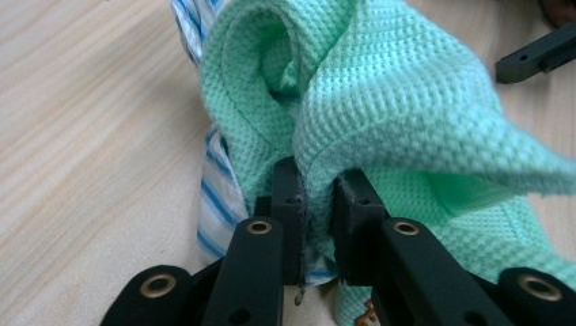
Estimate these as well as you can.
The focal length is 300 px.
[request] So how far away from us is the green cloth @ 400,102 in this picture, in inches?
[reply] 3in
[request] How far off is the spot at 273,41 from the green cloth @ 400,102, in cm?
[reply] 5cm
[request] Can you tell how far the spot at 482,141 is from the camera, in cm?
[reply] 6cm
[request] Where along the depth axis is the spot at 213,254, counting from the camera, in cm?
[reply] 10cm
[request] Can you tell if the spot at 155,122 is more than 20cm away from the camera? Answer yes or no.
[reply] no
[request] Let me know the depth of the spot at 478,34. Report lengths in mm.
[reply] 201mm
